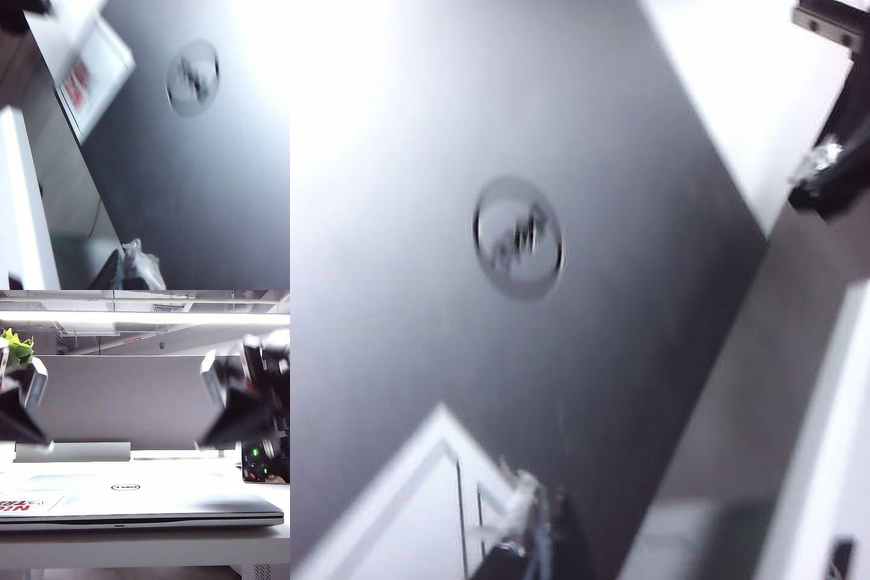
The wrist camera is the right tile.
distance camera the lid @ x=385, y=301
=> ~0.157 m.
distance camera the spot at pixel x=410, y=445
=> ~0.152 m.
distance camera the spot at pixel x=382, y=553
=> ~0.141 m.
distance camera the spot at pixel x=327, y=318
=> ~0.145 m.
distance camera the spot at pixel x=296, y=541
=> ~0.130 m.
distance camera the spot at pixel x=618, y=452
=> ~0.211 m.
